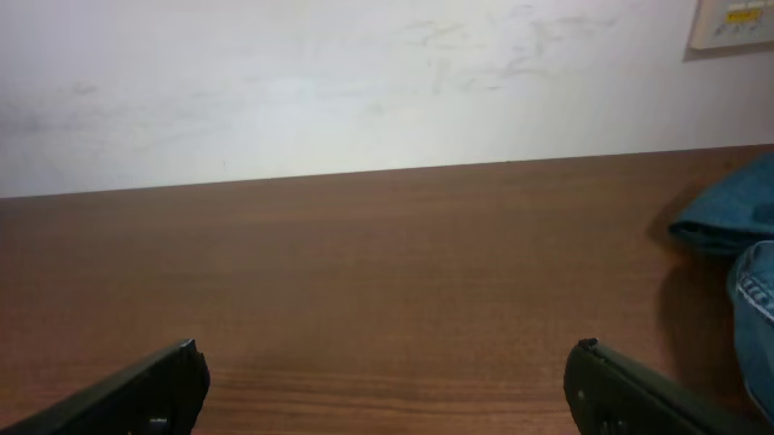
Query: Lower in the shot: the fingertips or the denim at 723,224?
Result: the fingertips
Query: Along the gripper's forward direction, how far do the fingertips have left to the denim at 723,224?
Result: roughly 22.6 cm
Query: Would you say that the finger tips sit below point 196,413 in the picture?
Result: no
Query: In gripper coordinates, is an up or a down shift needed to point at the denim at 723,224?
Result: down
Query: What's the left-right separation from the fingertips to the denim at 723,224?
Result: right 28.5 cm
